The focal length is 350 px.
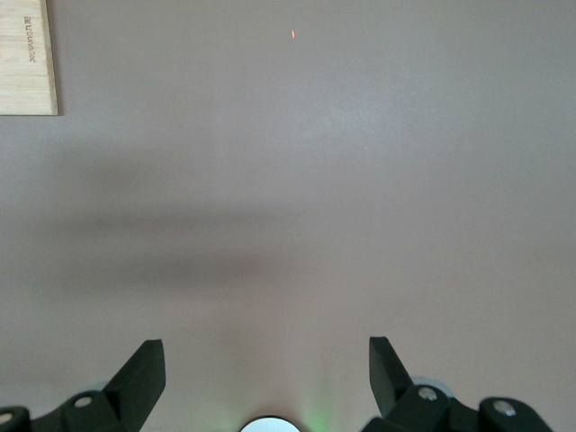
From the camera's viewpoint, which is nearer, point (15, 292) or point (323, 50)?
point (323, 50)

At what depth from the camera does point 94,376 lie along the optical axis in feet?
2.307

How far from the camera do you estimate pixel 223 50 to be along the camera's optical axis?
0.598 m

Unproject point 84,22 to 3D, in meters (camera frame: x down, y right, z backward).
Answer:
(-0.335, -0.354, -0.592)

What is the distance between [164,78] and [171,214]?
24.1 cm

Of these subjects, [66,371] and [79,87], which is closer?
[79,87]

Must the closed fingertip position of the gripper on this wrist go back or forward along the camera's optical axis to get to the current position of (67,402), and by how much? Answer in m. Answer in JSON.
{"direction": "back", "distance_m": 0.060}

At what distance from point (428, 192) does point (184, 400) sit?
0.637m

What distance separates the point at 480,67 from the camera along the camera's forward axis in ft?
1.966

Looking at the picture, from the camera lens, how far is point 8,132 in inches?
24.52

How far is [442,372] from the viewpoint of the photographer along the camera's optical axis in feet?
2.282

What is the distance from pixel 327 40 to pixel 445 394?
606 mm

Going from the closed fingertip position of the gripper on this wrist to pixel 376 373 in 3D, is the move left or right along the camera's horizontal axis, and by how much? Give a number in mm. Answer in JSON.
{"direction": "right", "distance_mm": 45}

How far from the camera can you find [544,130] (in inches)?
24.26

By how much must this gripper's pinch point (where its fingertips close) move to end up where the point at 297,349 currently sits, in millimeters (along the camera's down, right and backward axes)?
(203, 25, -526)

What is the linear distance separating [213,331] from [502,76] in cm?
70.8

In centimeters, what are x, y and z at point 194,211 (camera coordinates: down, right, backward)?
(-1.2, -17.7, -64.5)

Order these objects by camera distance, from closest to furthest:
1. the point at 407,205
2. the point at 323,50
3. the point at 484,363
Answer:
the point at 323,50 → the point at 407,205 → the point at 484,363

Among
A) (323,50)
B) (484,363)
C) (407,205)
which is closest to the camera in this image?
(323,50)

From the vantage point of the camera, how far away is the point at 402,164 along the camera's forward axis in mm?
628

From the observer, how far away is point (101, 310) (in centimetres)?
68.0

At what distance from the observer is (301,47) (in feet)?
1.956

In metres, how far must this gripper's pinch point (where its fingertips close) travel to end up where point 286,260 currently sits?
0.496

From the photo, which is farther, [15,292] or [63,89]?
[15,292]

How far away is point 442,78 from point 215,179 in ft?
1.437

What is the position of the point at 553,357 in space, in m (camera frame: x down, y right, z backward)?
(0.280, 0.526, -0.689)

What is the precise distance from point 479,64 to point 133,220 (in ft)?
2.230
